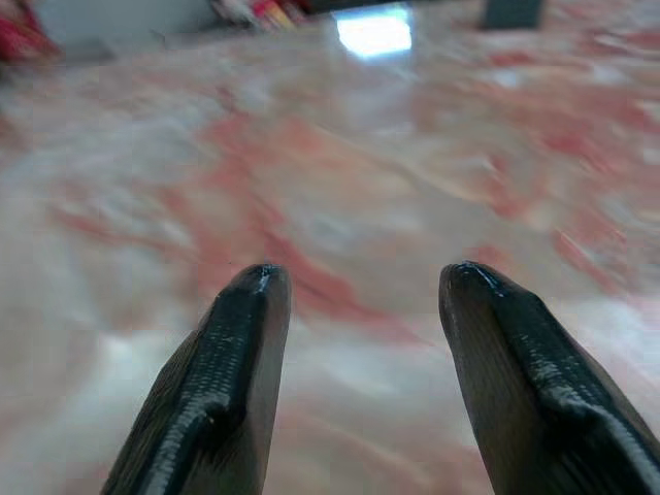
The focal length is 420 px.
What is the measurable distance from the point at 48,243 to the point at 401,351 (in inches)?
9.99

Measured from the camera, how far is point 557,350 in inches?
2.54

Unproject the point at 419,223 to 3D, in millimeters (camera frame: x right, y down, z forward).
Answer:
(47, -13, 236)

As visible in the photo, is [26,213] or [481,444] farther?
[26,213]

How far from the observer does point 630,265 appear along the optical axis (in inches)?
7.39

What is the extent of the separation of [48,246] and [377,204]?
222mm

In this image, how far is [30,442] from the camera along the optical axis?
164mm

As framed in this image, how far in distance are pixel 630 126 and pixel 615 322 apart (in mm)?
190

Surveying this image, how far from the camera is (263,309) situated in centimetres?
7.5

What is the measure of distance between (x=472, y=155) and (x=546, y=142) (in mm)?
51

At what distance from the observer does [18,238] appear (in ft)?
0.973

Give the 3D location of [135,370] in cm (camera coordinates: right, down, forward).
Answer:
(-8.8, 5.5, 18.4)

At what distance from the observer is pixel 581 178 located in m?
0.247

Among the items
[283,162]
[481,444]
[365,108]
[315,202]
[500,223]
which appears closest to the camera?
[481,444]

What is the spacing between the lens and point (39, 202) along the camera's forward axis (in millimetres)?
340

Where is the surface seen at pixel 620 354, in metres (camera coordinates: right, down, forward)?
(0.104, 0.040, 0.154)

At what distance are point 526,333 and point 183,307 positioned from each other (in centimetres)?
18.0

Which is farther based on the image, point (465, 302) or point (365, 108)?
point (365, 108)

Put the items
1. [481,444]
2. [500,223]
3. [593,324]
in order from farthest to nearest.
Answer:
[500,223]
[593,324]
[481,444]

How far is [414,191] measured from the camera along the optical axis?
26.3 cm

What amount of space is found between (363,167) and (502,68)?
0.741 ft

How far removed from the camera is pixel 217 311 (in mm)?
74

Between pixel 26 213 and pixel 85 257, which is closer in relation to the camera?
pixel 85 257
